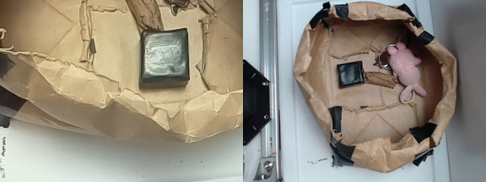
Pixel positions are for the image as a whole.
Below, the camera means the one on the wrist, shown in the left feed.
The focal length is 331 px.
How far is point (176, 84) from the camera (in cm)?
28.0
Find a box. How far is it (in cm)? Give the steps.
Pixel: (164, 57)
Edges: (163, 31), (165, 87)
Span in pixels = √((165 − 163)² + (87 − 31)²) = 56 px
Real span ≈ 4.7 cm
Distance from the camera = focal length × real span / span in pixels = 331 × 4.7 / 56 = 27.8 cm
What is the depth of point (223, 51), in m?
0.29
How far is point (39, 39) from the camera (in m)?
0.30
